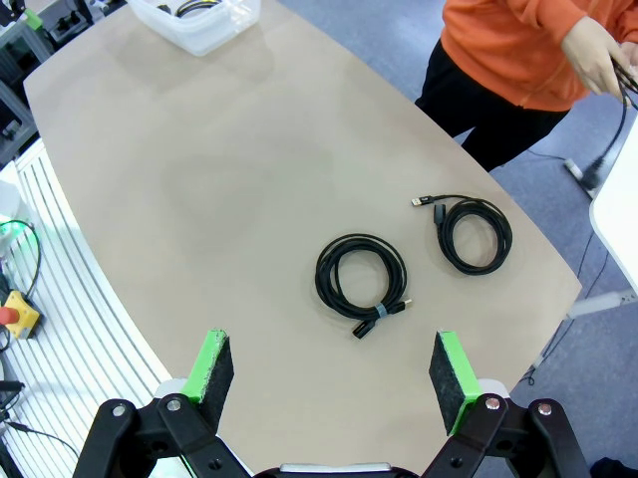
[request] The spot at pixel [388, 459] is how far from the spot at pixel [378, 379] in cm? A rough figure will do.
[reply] 12
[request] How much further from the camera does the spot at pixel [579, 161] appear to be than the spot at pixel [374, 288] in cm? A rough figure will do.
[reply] 113
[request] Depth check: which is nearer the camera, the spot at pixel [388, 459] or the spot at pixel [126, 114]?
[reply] spot at pixel [388, 459]
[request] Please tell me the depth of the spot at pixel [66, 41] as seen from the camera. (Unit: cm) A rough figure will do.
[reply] 178
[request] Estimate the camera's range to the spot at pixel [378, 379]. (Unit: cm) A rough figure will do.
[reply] 48
